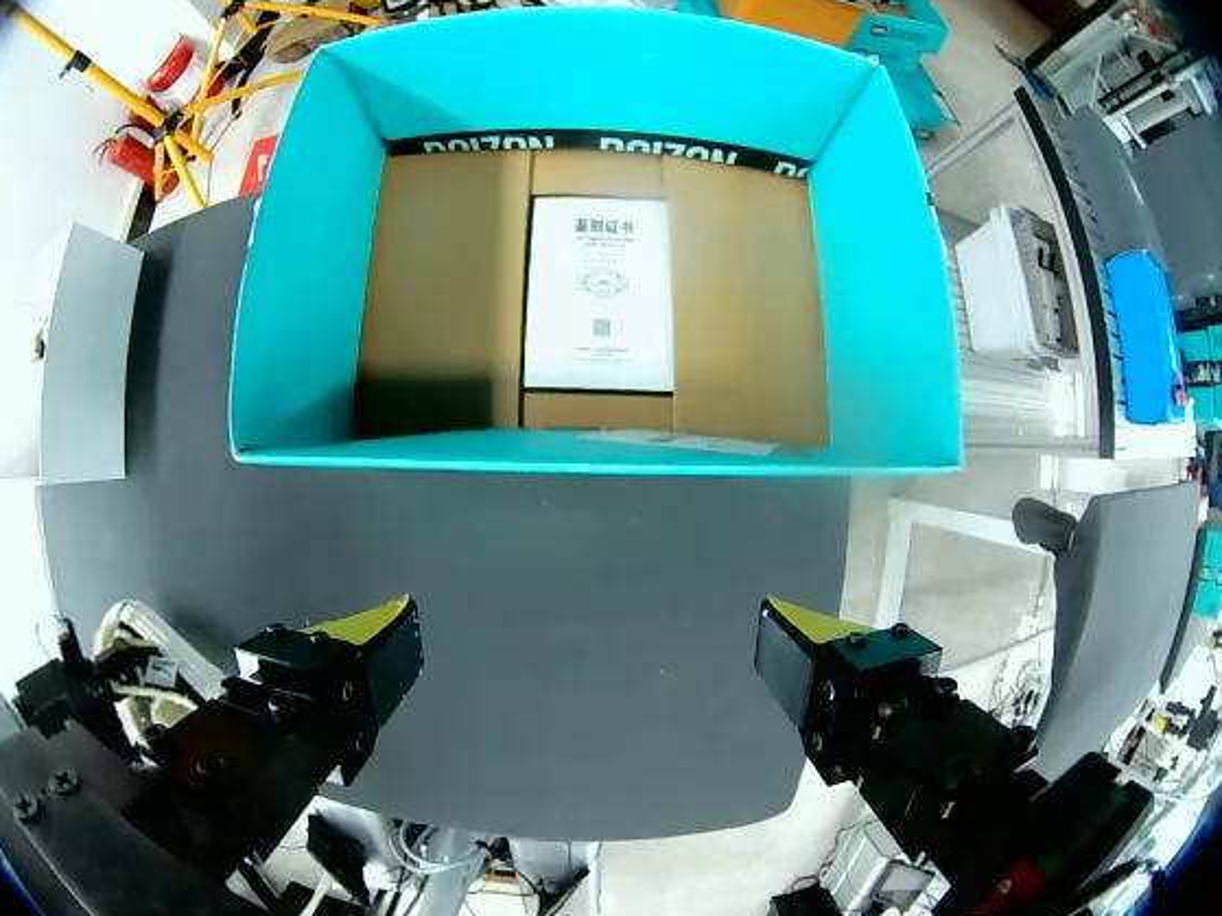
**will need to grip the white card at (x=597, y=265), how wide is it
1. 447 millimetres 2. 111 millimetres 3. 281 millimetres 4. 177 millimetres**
2

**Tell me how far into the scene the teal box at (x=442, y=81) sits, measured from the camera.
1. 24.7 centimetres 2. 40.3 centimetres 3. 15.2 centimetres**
1

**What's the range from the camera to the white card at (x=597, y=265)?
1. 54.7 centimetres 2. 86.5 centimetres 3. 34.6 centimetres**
3

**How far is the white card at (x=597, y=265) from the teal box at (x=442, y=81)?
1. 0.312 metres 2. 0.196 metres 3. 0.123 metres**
2

